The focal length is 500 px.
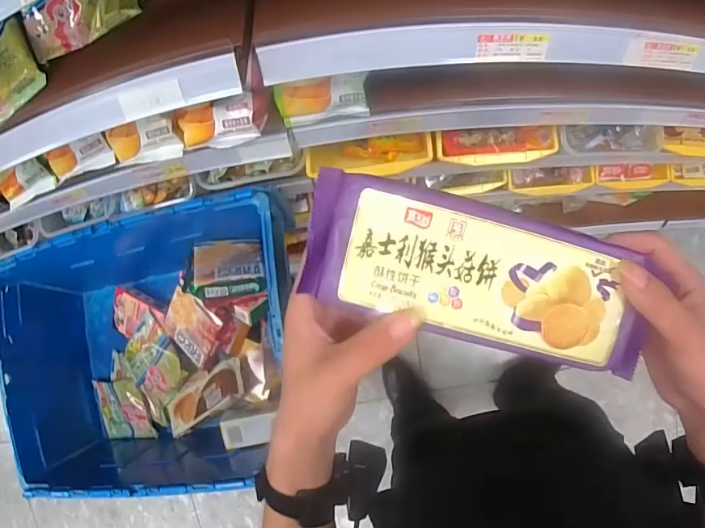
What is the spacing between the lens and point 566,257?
0.268m

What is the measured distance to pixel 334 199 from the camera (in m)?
0.304

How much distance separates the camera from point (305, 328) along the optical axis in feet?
1.038

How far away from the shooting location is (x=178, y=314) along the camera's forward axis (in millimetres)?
856

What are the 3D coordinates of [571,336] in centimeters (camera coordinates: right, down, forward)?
(12.9, 4.3, 27.3)

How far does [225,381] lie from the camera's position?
2.809 ft

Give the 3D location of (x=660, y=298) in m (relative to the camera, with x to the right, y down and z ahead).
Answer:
(0.176, 0.017, 0.247)

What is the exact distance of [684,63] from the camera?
385 mm

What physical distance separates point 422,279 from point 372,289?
3.1 cm

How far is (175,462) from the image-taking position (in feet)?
2.903

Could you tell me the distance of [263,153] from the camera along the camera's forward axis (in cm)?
58.5

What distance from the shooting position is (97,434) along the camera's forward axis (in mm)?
947

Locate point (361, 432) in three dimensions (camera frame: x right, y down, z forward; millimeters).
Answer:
(11, 476, 1373)
